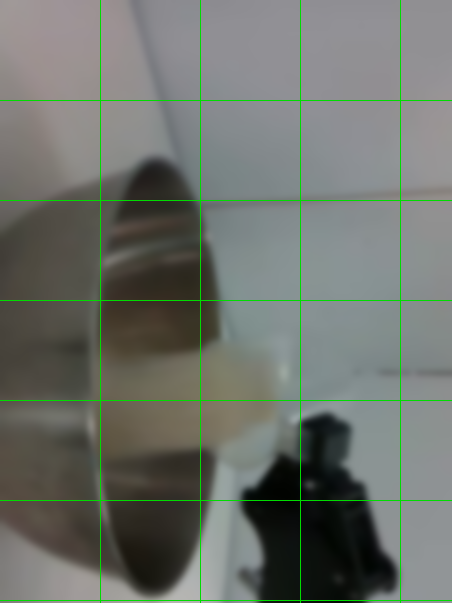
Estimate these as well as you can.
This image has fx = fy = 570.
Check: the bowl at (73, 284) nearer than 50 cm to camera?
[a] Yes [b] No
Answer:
[a]
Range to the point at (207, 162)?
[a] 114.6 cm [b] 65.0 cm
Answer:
[b]
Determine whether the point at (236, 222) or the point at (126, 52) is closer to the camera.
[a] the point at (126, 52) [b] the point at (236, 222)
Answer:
[a]
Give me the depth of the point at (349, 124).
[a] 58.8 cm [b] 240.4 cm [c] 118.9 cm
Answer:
[a]
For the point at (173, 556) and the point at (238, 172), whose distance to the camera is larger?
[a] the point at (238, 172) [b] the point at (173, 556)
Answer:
[a]
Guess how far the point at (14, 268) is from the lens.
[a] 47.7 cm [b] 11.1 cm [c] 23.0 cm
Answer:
[c]
